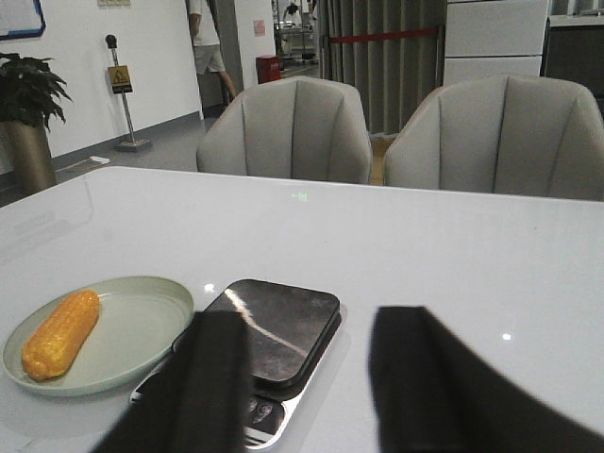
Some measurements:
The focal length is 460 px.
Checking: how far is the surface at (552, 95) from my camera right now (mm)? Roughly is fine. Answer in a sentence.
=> Relative to the camera, the surface at (552, 95) sits at a depth of 1061 mm.
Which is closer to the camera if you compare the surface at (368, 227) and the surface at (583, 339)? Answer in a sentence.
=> When the surface at (368, 227) and the surface at (583, 339) are compared by distance to the camera, the closer is the surface at (583, 339).
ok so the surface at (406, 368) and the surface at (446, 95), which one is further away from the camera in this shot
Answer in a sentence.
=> In terms of distance to the camera, between the surface at (406, 368) and the surface at (446, 95) the larger belongs to the surface at (446, 95).
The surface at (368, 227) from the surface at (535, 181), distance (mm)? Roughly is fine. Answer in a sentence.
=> Between the surface at (368, 227) and the surface at (535, 181), the distance is 544 mm.
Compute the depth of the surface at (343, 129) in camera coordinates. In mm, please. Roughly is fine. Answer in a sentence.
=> The z-distance from the camera to the surface at (343, 129) is 1200 mm.
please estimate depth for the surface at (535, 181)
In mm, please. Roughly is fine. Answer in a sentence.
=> The surface at (535, 181) appears at a camera distance of 1080 mm.
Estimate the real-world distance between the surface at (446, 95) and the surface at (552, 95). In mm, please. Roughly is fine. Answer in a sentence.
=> A string stretched from the surface at (446, 95) to the surface at (552, 95) would measure 230 mm.
